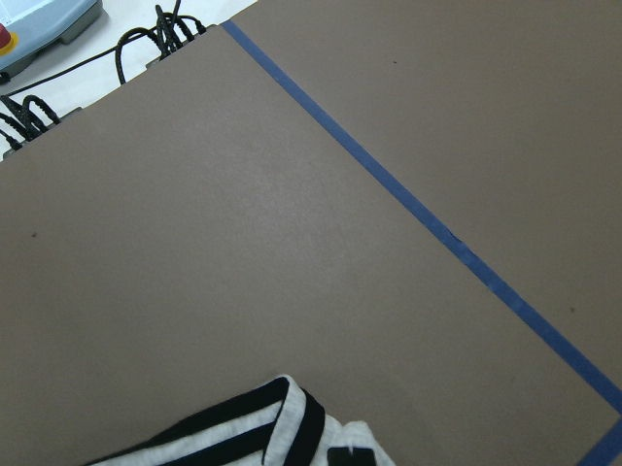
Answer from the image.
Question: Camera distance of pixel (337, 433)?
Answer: 22.5 cm

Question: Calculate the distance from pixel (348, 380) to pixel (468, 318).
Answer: 7.9 cm

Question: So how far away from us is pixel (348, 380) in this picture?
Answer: 25.6 cm

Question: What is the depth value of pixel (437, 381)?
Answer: 25.2 cm

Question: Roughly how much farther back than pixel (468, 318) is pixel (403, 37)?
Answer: 10.0 cm

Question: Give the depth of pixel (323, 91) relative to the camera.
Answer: 34.8 cm

